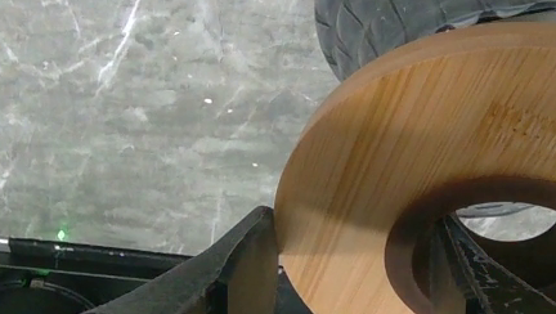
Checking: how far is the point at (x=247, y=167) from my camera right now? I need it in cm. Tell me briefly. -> The point at (x=247, y=167) has a depth from the camera of 30.3cm.
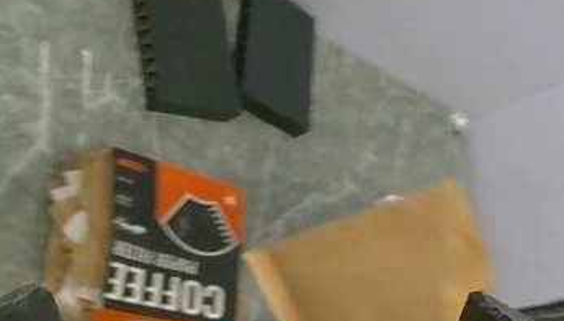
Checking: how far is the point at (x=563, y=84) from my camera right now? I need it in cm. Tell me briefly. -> The point at (x=563, y=84) has a depth from the camera of 102.6cm.
